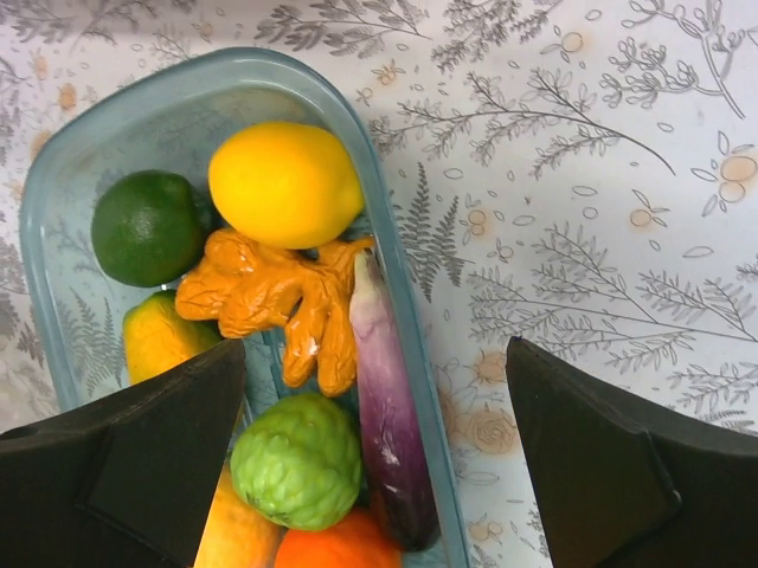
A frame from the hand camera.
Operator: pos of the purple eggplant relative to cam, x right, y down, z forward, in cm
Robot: (1.3, 11.6, 24.5)
